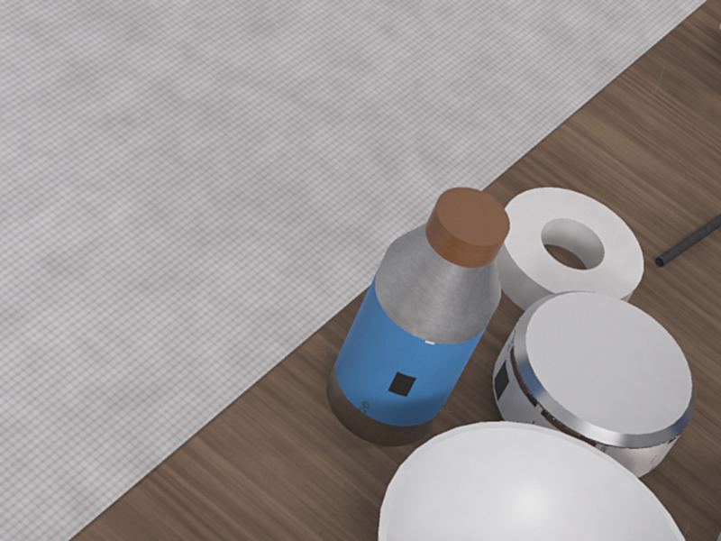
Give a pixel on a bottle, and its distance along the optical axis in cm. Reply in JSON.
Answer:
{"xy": [420, 321], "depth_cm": 68.4}

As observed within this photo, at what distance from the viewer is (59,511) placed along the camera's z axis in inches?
65.71

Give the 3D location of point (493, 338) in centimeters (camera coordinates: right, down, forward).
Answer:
(6.0, 3.1, 80.0)

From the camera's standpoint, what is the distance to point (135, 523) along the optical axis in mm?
681

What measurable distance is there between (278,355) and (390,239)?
9.43 inches

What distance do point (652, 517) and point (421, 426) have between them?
0.103 meters

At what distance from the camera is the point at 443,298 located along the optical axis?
678 mm

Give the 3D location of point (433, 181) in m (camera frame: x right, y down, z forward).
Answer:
(0.088, -0.107, 2.120)

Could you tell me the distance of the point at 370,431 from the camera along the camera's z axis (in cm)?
73.5

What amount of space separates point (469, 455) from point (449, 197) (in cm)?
10.7

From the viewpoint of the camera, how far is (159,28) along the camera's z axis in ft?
7.073

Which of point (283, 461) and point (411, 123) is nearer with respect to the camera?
point (283, 461)

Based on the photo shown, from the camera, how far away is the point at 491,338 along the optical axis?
2.624 feet

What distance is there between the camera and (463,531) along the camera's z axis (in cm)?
71.3

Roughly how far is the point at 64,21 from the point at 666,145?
1315 millimetres

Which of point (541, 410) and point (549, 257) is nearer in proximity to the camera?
point (541, 410)

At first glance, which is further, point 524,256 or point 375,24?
point 375,24

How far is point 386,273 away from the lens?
690 mm
